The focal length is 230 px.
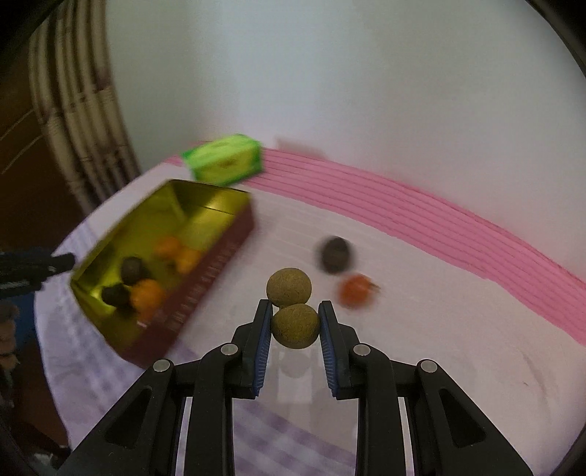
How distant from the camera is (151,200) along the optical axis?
0.992ft

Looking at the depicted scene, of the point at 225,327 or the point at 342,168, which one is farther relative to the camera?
the point at 342,168

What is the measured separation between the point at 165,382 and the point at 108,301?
8.82 inches

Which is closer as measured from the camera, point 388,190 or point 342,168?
point 388,190

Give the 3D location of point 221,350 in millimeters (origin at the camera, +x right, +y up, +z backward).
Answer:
(-27, -39, -76)

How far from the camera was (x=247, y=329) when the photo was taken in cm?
9.4

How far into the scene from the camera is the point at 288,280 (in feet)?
0.397

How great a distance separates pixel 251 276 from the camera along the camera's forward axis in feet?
0.817

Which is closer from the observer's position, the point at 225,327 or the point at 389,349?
the point at 389,349

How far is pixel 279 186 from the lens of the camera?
0.372 m

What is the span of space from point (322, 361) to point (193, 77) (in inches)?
26.67

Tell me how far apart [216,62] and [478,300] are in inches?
26.46

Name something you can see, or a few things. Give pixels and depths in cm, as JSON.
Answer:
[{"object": "dark fruit", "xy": [335, 255], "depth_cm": 23.6}, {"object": "red-orange fruit", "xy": [355, 291], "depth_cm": 20.6}, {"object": "gold tin", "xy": [190, 205], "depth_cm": 34.1}]

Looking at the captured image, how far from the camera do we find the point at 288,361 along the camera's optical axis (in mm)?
183

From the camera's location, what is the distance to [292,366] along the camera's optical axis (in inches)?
7.06

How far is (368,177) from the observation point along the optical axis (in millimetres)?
381

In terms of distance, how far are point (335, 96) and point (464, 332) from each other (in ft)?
1.328

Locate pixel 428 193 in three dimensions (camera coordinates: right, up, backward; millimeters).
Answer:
(241, 98, -345)
